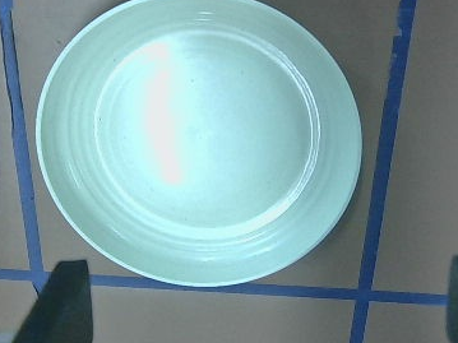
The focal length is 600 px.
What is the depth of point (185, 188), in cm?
39.1
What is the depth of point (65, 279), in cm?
13.0
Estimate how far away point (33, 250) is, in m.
0.429
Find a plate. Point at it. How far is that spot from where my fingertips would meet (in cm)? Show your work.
Where the fingertips would meet: pixel (268, 271), depth ~ 15.9 cm
Plate: pixel (199, 121), depth ~ 37.3 cm
Ahead = object depth - fingertip depth = 37.3 - 15.9 = 21.4 cm
Right of the fingertips ~ -2.8 cm
Down from the fingertips ~ -4.2 cm
Distance = sqrt(ahead**2 + right**2 + down**2) = sqrt(21.4**2 + (-2.8)**2 + (-4.2)**2) = 22.0 cm
